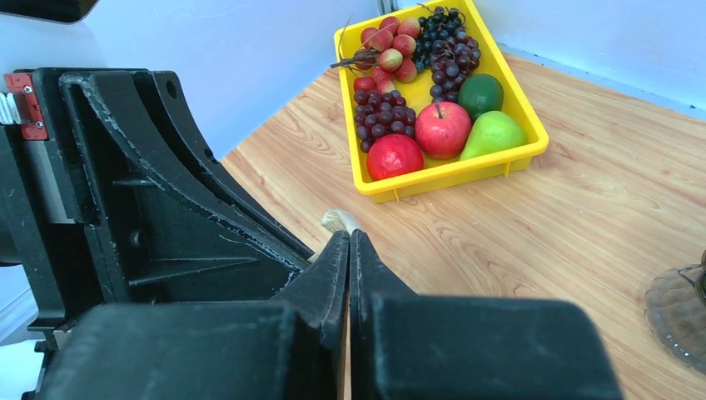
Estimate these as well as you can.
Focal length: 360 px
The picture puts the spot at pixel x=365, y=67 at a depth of 63.8 cm.
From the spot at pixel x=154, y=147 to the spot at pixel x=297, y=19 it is 63.2 cm.
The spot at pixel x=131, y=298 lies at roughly 13.6 cm from the camera.
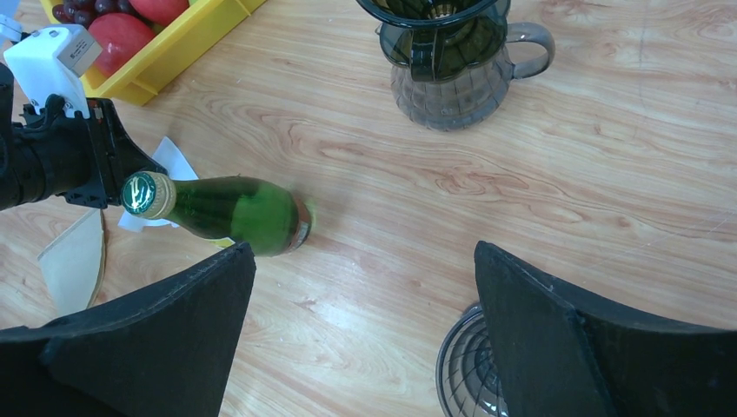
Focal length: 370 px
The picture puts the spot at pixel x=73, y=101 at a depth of 30.6 cm.
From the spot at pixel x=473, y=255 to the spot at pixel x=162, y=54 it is 39.6 cm.
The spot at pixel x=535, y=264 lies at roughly 32.4 cm from the camera.
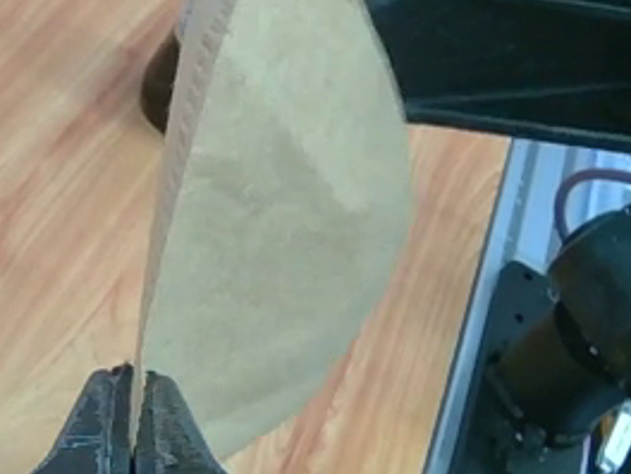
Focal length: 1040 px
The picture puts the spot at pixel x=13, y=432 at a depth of 45.1 cm.
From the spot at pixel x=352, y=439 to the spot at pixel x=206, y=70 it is 42.5 cm.
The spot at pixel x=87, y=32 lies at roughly 64.6 cm from the camera.
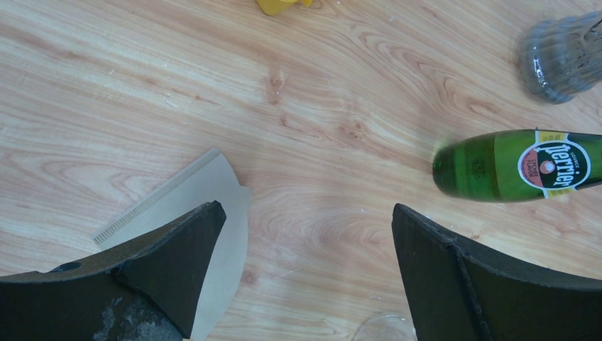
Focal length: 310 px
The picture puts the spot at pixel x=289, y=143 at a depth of 28.4 cm.
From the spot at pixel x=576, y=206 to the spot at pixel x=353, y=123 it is 36.7 cm.
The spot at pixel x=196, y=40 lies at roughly 25.9 cm from the camera.
